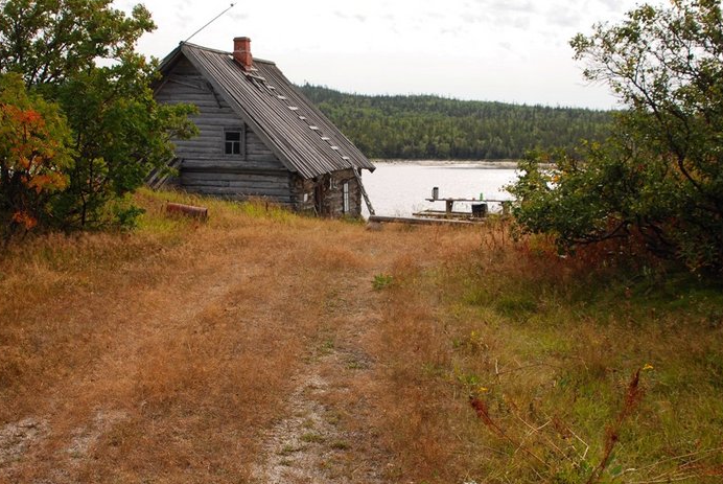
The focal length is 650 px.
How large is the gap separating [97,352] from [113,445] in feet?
7.90

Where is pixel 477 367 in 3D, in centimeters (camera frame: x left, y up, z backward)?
(-129, -139, -722)

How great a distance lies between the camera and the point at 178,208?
17233mm

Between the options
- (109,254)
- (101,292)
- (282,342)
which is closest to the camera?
(282,342)

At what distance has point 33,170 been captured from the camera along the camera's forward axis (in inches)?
469

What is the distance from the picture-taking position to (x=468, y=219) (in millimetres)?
23489

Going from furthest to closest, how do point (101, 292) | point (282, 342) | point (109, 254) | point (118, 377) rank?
1. point (109, 254)
2. point (101, 292)
3. point (282, 342)
4. point (118, 377)

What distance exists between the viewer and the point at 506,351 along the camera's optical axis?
7.70 meters

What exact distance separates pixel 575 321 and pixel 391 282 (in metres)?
3.63

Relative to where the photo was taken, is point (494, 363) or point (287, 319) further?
point (287, 319)

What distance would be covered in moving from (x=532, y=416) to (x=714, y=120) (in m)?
5.30

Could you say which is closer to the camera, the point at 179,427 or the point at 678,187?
the point at 179,427

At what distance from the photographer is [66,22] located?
1415 cm

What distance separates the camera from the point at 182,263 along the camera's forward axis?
12148 mm

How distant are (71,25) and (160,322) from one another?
878 cm

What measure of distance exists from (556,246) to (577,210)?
185cm

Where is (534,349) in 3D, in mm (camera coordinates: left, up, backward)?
(-2076, -1293, -7809)

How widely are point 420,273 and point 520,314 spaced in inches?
120

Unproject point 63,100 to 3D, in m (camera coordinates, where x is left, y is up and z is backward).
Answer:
(6.03, 2.85, -13.07)

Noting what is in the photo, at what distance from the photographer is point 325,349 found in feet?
26.6

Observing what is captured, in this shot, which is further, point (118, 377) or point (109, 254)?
point (109, 254)

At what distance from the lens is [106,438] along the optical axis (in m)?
5.62

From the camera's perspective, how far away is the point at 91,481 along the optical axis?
16.2 ft
